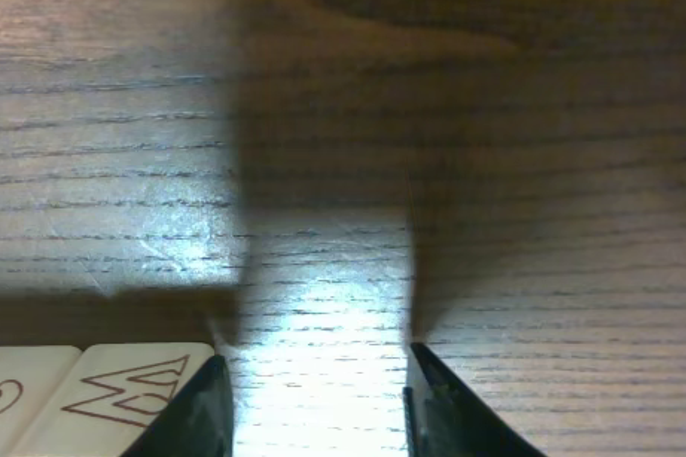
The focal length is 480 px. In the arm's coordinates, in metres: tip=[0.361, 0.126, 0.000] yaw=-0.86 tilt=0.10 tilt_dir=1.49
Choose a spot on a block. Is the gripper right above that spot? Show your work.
Block: pixel (119, 387)
Spot straight below the gripper: (307, 360)
Error right in the image ≈ -0.035 m
Error up in the image ≈ 0.002 m
Image right, in the arm's axes = (cos(yaw), sin(yaw)) = (cos(-0.86), sin(-0.86)) = (0.652, -0.758)
Image up, in the arm's axes = (-sin(yaw), cos(yaw)) = (0.758, 0.652)
Move = error right × image right + error up × image up = -0.035 × (0.652, -0.758) + 0.002 × (0.758, 0.652) = (-0.021, 0.028) m
New position = tip + move = (0.361, 0.126) + (-0.021, 0.028) = (0.340, 0.154) m
Length of the move = √((-0.021)² + 0.028²) = 0.035 m
Lined up (within 0.02 m)? 0.035 ≥ 0.02, so no
